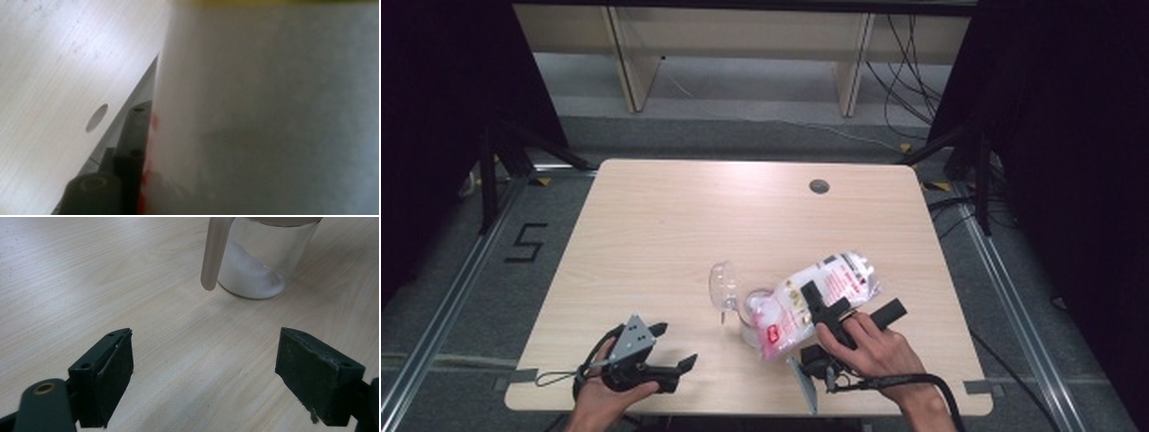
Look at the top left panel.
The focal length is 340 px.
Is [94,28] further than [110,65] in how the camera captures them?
No

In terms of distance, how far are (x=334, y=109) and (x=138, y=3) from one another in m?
0.379

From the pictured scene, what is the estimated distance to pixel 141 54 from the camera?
0.537 metres

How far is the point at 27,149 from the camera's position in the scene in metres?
0.364

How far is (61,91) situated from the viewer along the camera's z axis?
0.356 metres

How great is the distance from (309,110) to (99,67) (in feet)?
1.249

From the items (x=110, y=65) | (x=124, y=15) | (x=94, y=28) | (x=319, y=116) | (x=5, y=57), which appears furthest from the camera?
(x=110, y=65)

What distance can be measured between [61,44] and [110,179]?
25.3 centimetres

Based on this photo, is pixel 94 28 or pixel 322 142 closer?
pixel 322 142

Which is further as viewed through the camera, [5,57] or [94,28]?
[94,28]

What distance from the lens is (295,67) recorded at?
5.7 cm

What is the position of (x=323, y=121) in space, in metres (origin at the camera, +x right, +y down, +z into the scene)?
(0.022, 0.002, 0.057)

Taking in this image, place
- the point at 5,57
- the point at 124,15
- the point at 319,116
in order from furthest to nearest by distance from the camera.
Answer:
the point at 124,15 > the point at 5,57 > the point at 319,116

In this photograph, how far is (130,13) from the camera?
39.7 cm

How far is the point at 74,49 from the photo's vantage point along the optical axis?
328 millimetres

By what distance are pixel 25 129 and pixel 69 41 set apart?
0.102m

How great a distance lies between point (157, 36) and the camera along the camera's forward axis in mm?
552

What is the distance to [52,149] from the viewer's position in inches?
16.99

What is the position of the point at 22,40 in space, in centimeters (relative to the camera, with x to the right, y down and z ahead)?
(-12.4, -5.0, 24.5)

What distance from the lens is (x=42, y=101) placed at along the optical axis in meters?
0.333

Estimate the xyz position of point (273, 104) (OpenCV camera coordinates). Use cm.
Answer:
(1.4, -0.1, 5.9)

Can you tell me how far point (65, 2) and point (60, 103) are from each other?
0.448 ft
